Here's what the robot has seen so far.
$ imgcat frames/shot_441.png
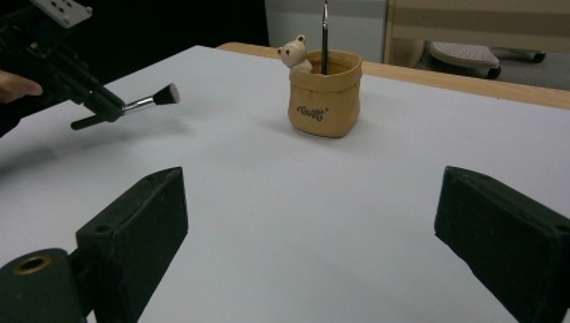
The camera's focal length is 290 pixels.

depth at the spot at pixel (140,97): 492 mm
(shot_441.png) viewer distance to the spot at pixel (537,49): 1145 mm
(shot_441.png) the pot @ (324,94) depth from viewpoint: 300 mm
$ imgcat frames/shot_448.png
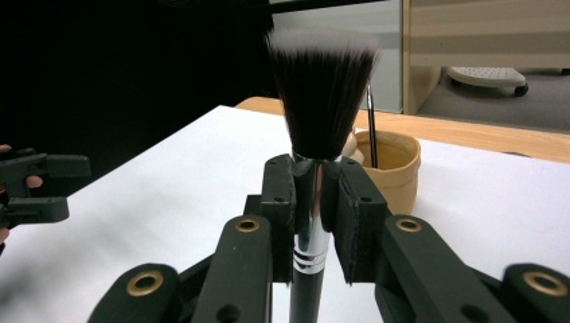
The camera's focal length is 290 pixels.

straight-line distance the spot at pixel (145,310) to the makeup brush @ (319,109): 53 mm
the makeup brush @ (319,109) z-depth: 71 mm
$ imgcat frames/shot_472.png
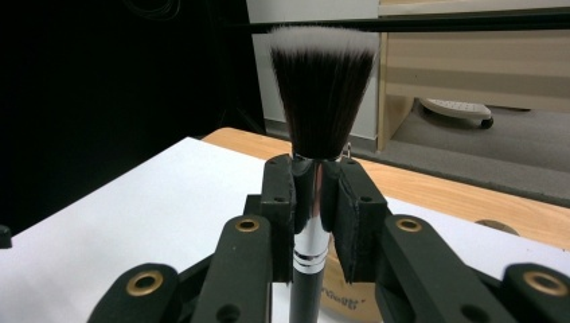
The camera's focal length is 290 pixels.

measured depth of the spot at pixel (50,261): 369 mm
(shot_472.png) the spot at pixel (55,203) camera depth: 1118 mm
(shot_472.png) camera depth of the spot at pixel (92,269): 349 mm
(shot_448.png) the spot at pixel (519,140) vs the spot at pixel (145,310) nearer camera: the spot at pixel (145,310)
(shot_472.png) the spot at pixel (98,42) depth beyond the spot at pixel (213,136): 489 mm
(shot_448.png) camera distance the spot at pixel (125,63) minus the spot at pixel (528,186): 920 mm
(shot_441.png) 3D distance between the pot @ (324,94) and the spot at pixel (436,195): 142 mm
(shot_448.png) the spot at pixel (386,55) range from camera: 1416 mm
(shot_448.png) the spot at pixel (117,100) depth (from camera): 1219 mm
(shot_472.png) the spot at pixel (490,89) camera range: 1188 mm
